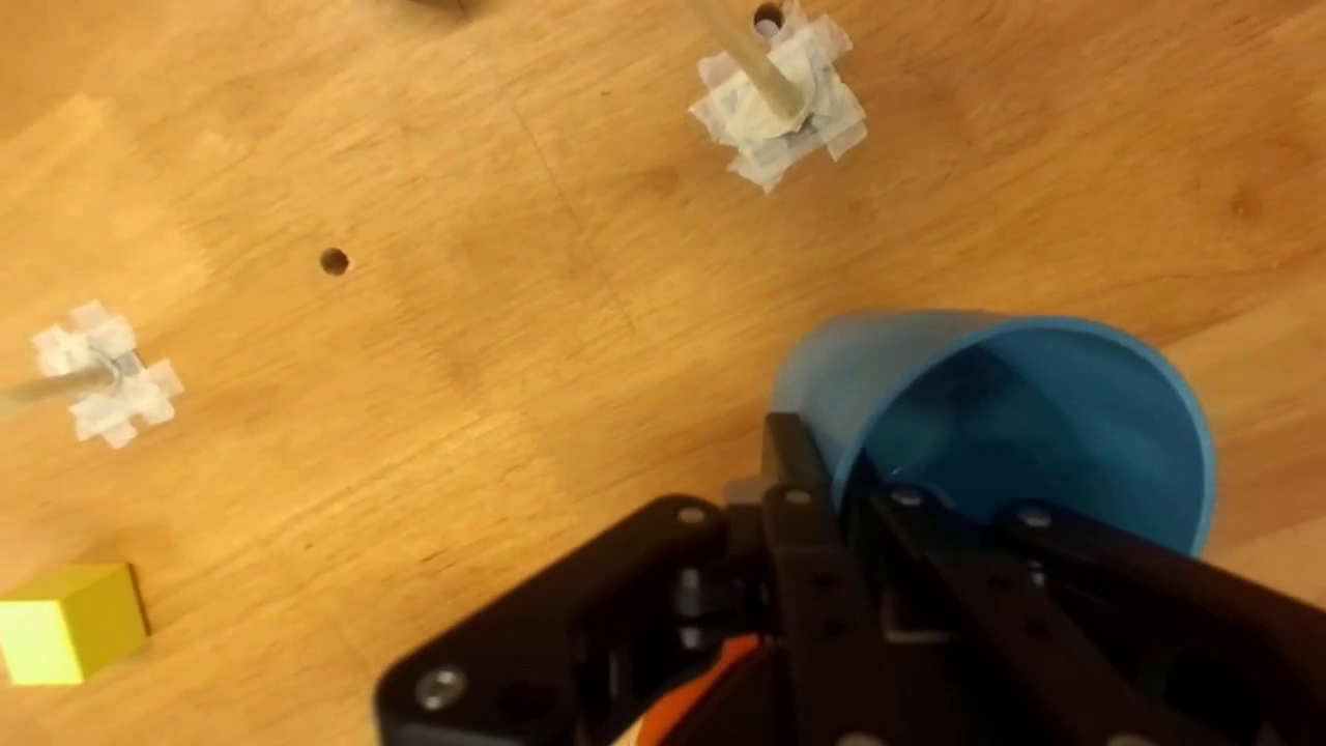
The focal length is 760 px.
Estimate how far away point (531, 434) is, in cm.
26.5
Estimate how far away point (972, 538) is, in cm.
11.4
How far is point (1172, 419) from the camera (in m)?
0.142
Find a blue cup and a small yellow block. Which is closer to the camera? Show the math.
Blue cup: at (1001, 410), depth ≈ 20.5 cm
Small yellow block: at (70, 618), depth ≈ 27.1 cm
Compare the depths: 20.5 < 27.1
Closer: blue cup
